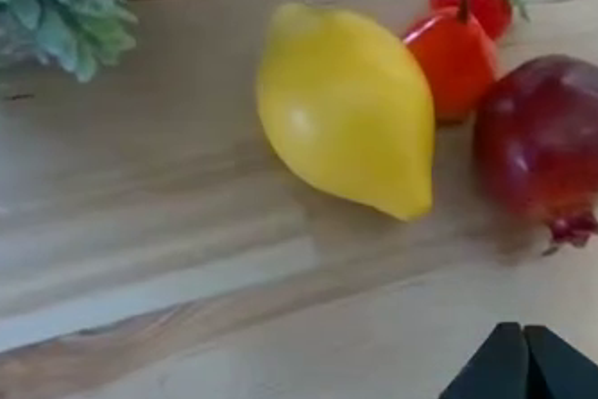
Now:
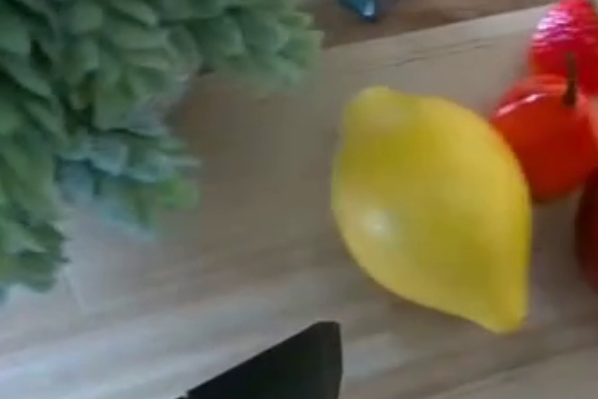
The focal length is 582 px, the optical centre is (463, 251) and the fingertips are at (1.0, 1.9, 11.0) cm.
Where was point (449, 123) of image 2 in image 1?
[359, 31]
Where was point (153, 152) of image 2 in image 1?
out of view
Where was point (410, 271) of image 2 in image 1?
[327, 161]
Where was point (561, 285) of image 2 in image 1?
[461, 203]
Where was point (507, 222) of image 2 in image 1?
[413, 121]
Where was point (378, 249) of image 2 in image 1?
[299, 141]
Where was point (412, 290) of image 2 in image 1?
[328, 181]
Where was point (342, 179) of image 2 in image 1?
[268, 84]
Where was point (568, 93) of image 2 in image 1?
[461, 13]
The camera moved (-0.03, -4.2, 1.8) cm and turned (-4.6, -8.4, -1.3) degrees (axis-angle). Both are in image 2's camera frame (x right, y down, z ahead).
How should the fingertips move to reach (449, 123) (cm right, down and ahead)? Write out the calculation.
Same point in image 1: (359, 31)
Lens distortion: small
With the camera's turn undone = (359, 31) rotated by (4.6, 8.4, 1.3) degrees = (449, -22)
Shift in y = -22 - 123 = -145 px
Pixels from centre = -22 - 251 = -273 px
Depth = (focal length * move down - pixels from centre * move ahead) / shift = (582 * (-4.2) - (-273) * 1.8) / (-145) = (-2444.4 - (-491.4)) / (-145) = -1953 / (-145) = 13.5 cm
Right of the camera = (x - centre x) * depth / focal length = (449 - 463) * 13.5 / 582 = -0.3 cm
Down from the camera = (y - centre y) * depth / focal length = (123 - 251) * 13.5 / 582 = -3.0 cm
Offset = (right, down, depth) - fingertips = (-0.3, -3.0, 13.5) - (1.0, 1.9, 11.0) = (-1.3, -4.9, 2.5) cm
Between the fingers? no
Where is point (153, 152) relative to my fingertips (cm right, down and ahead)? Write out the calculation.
Same point in image 1: out of view, so can't triangulate
Depth ≈ 9.4 cm
Right of the camera = (x - centre x) * depth / focal length = (153 - 463) * 9.4 / 582 = -5.0 cm
Down from the camera = (y - centre y) * depth / focal length = (152 - 251) * 9.4 / 582 = -1.6 cm
Offset = (right, down, depth) - fingertips = (-5.0, -1.6, 9.4) - (1.0, 1.9, 11.0) = (-6.0, -3.5, -1.6) cm
Between the fingers? no
